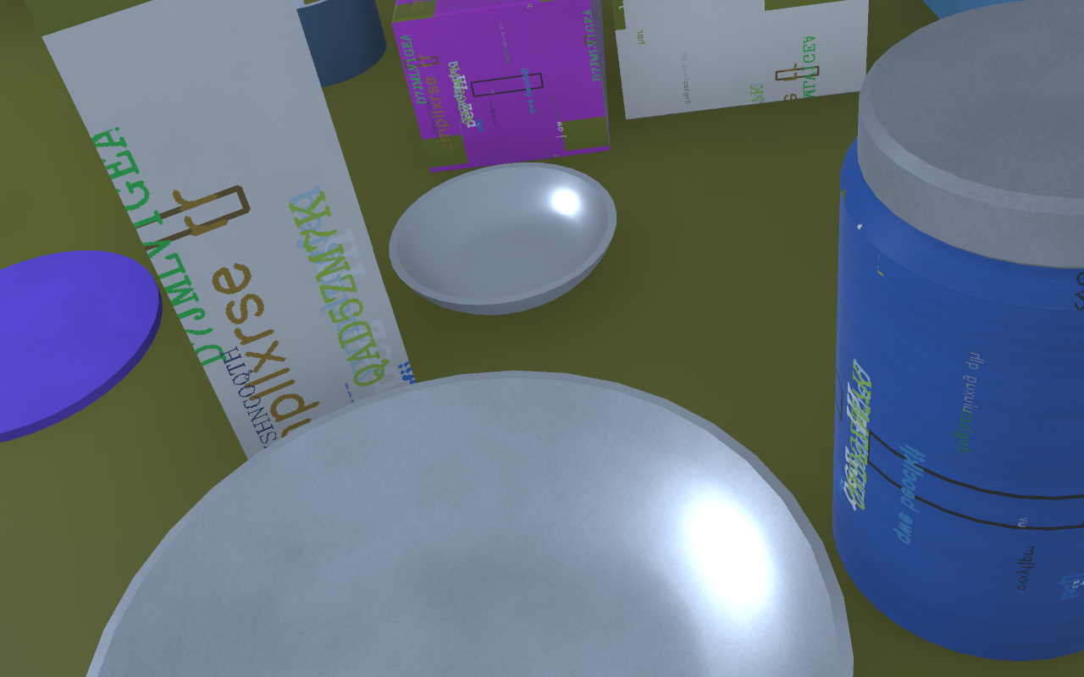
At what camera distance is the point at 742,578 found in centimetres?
28.6

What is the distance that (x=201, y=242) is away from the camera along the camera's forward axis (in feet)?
1.01

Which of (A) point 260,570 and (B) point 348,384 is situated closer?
(A) point 260,570

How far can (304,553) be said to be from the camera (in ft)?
1.04

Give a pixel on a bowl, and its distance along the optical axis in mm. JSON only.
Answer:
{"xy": [503, 237], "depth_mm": 426}

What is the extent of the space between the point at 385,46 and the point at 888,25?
234mm

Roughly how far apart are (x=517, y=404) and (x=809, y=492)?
8.5cm

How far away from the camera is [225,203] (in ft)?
0.99

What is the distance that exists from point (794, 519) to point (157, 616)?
0.16 metres

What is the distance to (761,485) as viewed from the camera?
0.29 metres

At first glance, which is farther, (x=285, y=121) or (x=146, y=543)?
(x=146, y=543)

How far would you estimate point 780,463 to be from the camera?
33.3 cm

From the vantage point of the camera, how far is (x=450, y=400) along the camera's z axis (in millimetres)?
332

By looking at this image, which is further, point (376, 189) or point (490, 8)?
point (376, 189)

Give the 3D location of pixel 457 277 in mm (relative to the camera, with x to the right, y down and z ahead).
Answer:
(-30, -22, 413)

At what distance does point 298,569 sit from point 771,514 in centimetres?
12.9

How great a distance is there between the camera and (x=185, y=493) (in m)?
0.36

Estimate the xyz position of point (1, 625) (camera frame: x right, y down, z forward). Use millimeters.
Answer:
(-156, 83, 333)
